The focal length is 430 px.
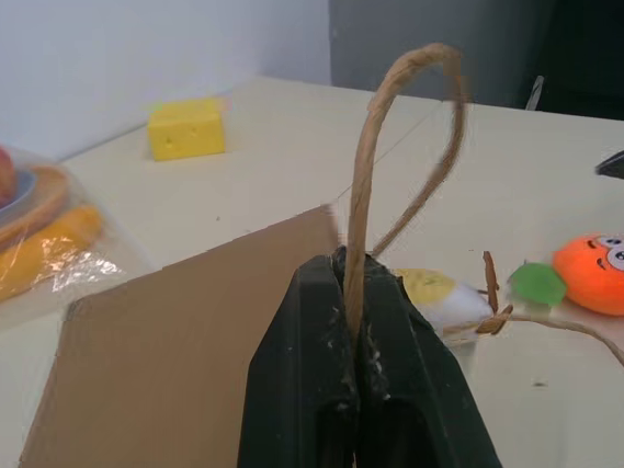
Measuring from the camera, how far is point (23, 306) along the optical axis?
33.6 cm

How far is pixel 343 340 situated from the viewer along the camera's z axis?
0.06m

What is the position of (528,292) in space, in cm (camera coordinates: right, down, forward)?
(15.5, 4.2, 31.2)

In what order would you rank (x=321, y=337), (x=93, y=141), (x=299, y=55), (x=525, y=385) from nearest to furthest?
(x=321, y=337), (x=525, y=385), (x=93, y=141), (x=299, y=55)

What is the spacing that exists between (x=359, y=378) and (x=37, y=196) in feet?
1.33

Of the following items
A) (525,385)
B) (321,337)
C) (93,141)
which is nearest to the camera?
(321,337)

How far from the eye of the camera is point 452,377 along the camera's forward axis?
0.06m

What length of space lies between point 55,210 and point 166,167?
18.3 cm

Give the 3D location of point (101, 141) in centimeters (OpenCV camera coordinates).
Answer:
(-30.9, -13.6, 62.5)

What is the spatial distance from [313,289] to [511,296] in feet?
0.94

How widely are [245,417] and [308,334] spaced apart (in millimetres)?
15

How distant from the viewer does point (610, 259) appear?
0.940ft

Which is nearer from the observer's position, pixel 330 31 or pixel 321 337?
pixel 321 337

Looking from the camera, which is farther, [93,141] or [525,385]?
[93,141]

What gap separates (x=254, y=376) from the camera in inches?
2.49

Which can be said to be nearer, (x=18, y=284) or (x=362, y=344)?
(x=362, y=344)

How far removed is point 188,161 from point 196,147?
22mm

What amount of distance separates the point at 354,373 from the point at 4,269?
37.2 cm

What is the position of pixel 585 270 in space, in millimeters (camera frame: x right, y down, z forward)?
(184, 24, 292)

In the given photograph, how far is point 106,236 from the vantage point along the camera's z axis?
411mm

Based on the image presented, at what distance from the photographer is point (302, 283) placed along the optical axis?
0.07m

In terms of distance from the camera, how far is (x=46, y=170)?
41.9 cm

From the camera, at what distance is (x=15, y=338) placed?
1.021 feet
